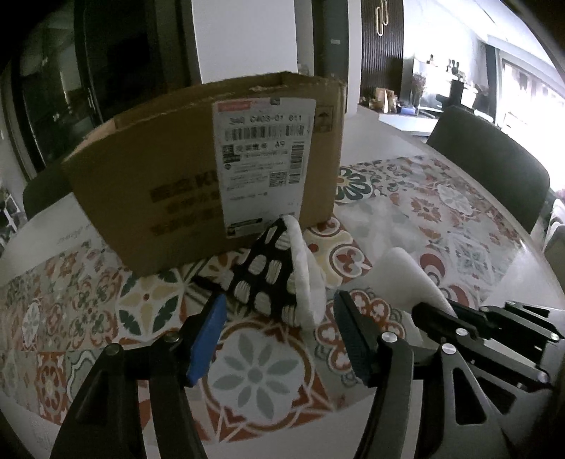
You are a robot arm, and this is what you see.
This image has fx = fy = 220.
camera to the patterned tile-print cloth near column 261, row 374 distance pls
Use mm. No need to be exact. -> Looking through the camera, the patterned tile-print cloth near column 261, row 374 is about 142 mm away.
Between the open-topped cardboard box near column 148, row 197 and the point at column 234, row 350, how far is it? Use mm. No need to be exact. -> Taking depth into account, the point at column 234, row 350 and the open-topped cardboard box near column 148, row 197 are 138 mm apart.
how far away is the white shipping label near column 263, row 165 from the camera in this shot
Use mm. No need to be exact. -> The depth of the white shipping label near column 263, row 165 is 163 mm.
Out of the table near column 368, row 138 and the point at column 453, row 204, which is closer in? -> Weighing the table near column 368, row 138 against the point at column 453, row 204 for camera distance, the nearer is the point at column 453, row 204.
